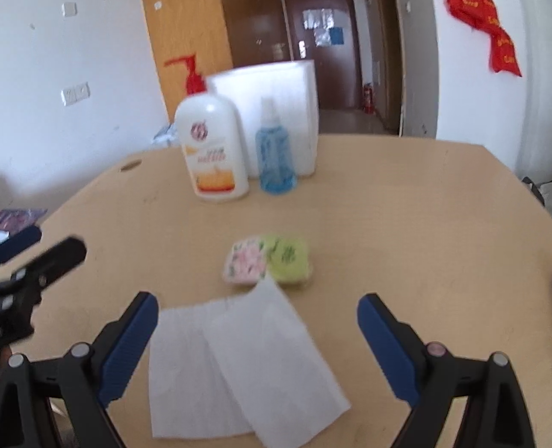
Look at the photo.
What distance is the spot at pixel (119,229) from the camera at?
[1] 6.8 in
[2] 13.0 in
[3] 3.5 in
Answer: 2
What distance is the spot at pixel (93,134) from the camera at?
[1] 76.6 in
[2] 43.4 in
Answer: 2
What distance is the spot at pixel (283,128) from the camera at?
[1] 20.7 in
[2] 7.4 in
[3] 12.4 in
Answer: 3
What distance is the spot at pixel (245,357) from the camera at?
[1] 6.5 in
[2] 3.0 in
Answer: 1
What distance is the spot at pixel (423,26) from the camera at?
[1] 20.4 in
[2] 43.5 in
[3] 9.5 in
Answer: 2
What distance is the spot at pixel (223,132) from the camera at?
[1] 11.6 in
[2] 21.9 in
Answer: 1
